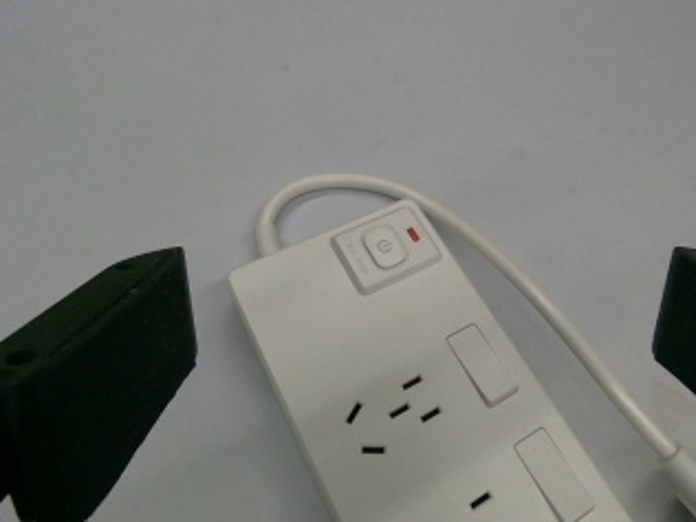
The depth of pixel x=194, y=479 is 178 millimetres.
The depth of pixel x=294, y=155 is 248 millimetres.
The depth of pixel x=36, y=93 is 261 millimetres.
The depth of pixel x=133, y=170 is 241 millimetres.
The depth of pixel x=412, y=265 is 190 millimetres.
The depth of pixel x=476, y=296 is 187 millimetres.
